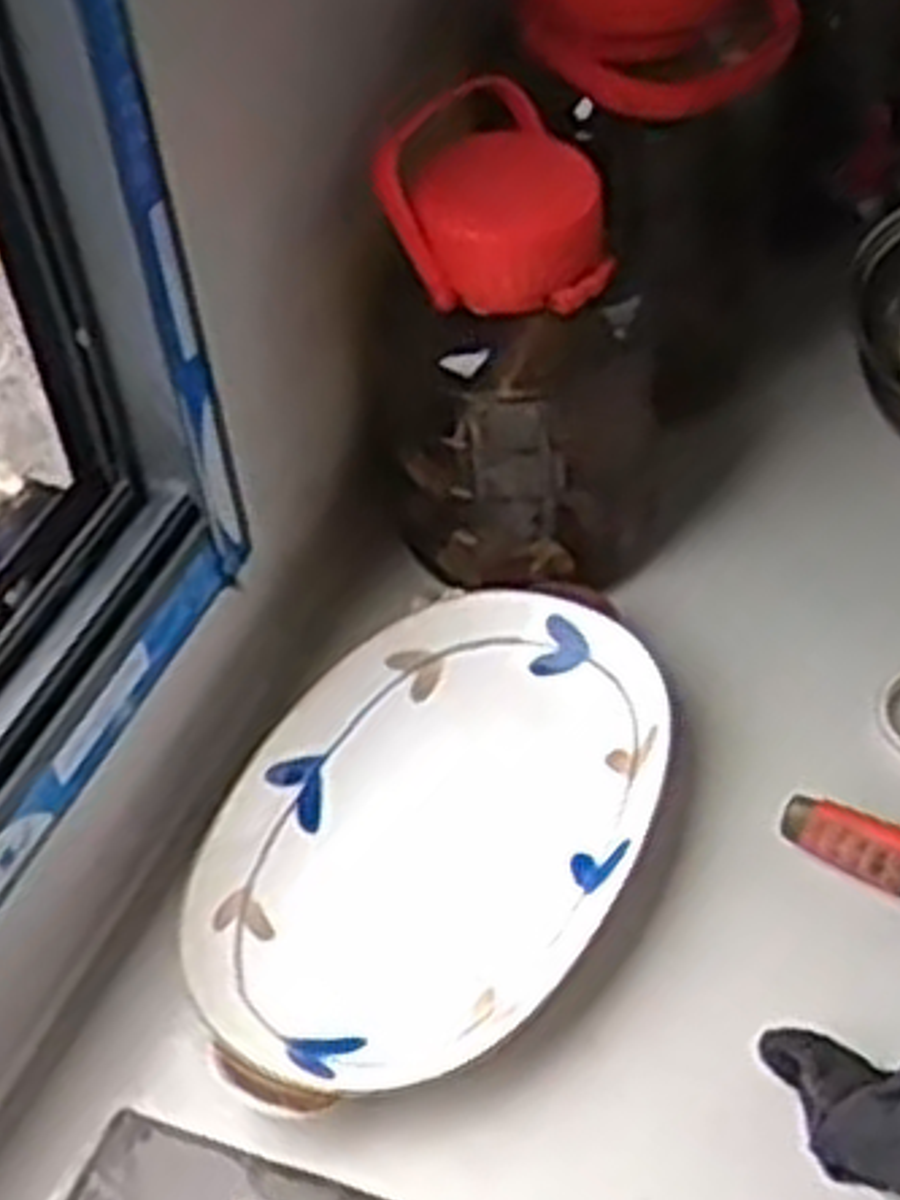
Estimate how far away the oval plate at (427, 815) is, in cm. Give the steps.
Edge pixels: (591, 607), (271, 1089)
True size ≈ 28.9 cm
Apparent size = √((591 − 271)² + (1089 − 607)²) = 579 px
Focal length ≈ 1690 px
Distance from the camera = focal length × true size / apparent size = 1690 × 28.9 / 579 = 84.4 cm
